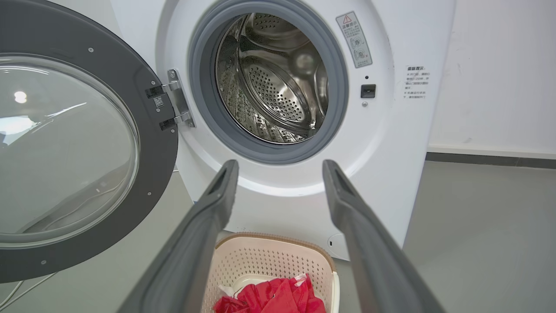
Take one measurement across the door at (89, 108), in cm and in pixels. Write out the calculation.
Real size ≈ 44.1 cm
Edge pixels: (89, 18), (89, 258)
Size in the image = 258 - 18 = 240 px
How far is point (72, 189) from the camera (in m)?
0.36
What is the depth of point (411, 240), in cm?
63.4
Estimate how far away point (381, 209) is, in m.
0.45
